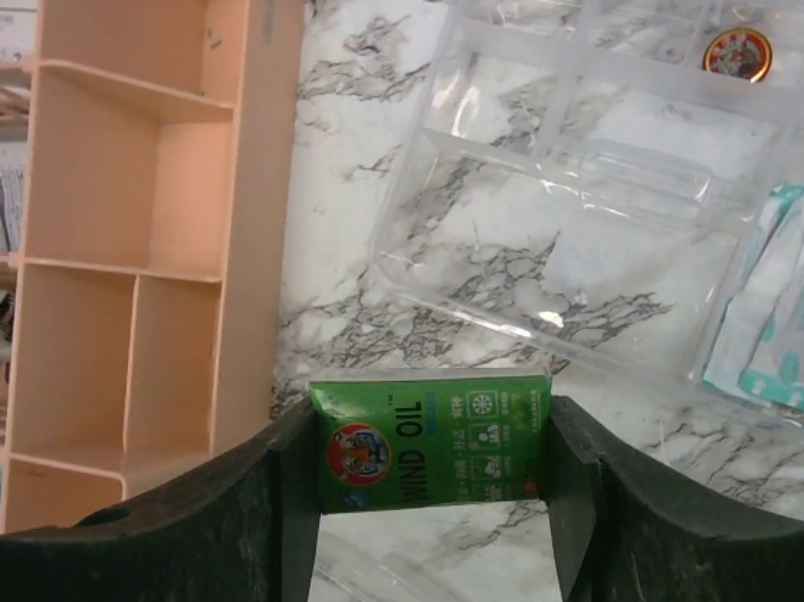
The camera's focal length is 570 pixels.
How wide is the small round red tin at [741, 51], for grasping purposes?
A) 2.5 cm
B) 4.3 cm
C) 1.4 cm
A) 2.5 cm
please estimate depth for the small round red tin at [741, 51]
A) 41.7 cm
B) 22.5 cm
B) 22.5 cm
